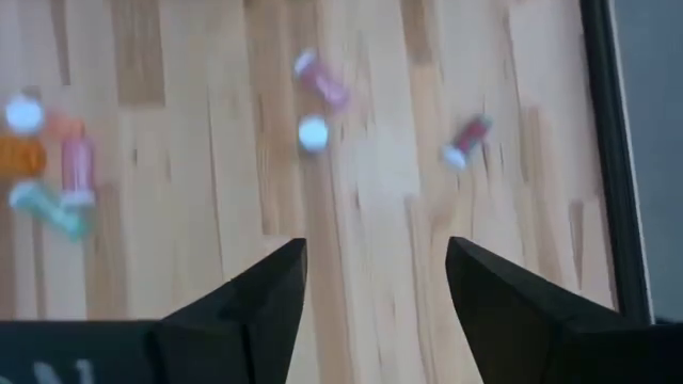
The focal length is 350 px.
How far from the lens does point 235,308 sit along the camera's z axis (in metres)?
0.062

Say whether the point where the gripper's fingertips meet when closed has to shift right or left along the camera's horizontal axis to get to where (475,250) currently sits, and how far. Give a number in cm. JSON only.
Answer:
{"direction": "right", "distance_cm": 2.4}

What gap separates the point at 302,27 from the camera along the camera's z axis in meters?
0.377

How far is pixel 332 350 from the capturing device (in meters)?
0.363

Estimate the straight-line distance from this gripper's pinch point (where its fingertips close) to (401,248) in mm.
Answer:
276

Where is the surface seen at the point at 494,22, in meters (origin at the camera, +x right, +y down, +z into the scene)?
(0.175, -0.202, 0.405)

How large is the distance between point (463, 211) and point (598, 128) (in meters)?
0.199

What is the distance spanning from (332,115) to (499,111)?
7.71 inches

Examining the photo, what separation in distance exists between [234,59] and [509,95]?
1.031ft

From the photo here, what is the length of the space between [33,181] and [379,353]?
0.386m

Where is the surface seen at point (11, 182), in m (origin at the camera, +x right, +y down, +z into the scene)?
(-0.326, -0.011, 0.332)

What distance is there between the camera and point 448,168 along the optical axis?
38.9cm

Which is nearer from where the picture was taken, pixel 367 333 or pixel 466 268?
pixel 466 268

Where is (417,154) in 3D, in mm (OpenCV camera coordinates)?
(79, -44, 385)

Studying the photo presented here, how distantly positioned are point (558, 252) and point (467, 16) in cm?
29.6

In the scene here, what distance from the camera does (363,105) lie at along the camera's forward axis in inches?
14.99

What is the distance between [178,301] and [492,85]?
41.7 centimetres

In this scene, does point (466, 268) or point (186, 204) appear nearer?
point (466, 268)

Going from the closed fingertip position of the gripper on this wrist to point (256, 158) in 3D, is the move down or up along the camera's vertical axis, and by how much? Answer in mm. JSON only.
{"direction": "up", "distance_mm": 56}

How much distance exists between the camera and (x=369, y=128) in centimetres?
38.0

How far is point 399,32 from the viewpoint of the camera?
39.0 centimetres

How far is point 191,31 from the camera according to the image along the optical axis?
1.188 ft

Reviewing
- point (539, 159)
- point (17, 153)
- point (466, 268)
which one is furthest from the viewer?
point (539, 159)

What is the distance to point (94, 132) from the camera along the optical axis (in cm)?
34.5

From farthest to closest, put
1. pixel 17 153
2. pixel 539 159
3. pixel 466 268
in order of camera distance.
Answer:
pixel 539 159 → pixel 17 153 → pixel 466 268

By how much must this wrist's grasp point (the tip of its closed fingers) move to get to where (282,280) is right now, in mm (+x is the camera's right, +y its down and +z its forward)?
(-25, 1, -31)

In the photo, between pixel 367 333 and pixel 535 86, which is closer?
pixel 367 333
